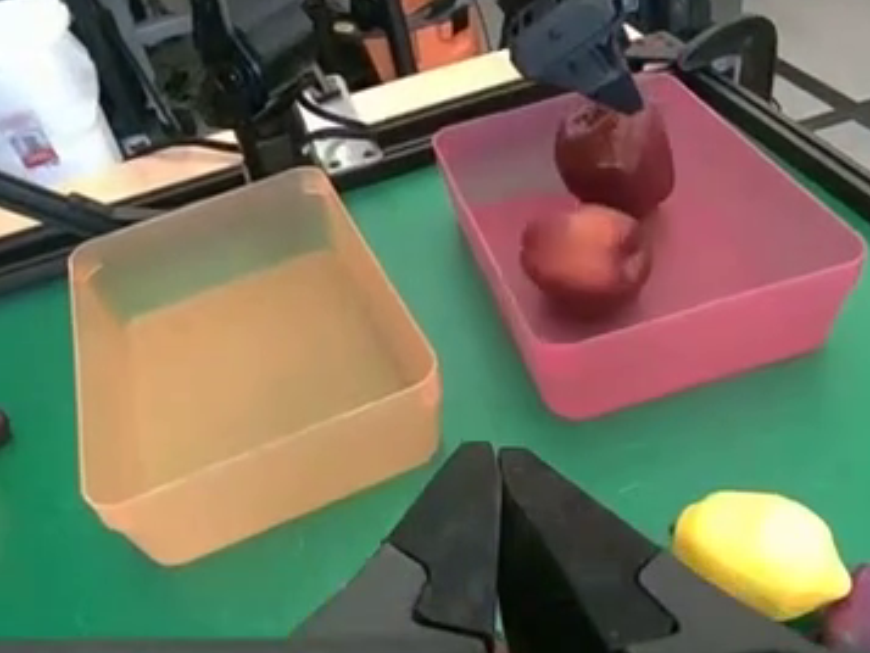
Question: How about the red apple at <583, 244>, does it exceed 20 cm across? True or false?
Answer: False.

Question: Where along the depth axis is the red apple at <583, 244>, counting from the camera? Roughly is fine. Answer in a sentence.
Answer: The red apple at <583, 244> sits 45 cm from the camera.

